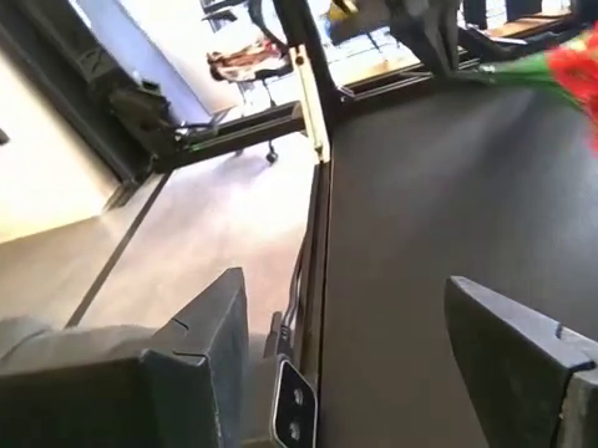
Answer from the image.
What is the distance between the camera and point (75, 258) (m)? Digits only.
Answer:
2.539
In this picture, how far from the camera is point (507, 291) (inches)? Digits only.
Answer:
9.9
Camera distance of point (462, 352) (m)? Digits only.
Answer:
0.092
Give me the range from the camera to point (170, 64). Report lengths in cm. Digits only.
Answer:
323.7
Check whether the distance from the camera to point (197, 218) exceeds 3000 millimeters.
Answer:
No.
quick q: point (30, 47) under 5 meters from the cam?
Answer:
Yes.
